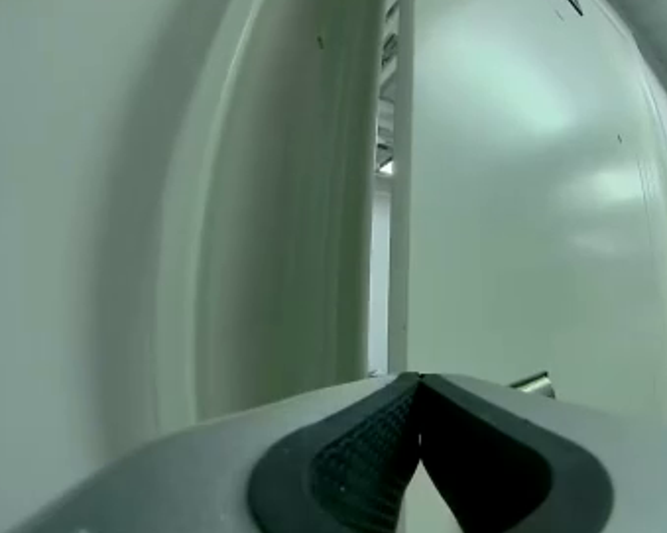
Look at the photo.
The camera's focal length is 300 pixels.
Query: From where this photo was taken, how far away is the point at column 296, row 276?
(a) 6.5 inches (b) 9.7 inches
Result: (a) 6.5 inches
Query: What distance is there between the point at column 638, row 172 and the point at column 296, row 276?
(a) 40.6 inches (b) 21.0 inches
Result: (b) 21.0 inches
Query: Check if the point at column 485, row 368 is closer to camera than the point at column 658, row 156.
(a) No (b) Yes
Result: (b) Yes
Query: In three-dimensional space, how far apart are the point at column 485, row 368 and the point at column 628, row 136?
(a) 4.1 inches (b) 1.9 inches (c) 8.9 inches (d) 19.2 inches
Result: (d) 19.2 inches
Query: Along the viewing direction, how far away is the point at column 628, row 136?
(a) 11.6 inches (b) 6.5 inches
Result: (a) 11.6 inches
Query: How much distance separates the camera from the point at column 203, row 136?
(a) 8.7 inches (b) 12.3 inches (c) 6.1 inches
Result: (c) 6.1 inches
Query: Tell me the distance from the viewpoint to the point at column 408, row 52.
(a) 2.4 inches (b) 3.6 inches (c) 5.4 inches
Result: (c) 5.4 inches
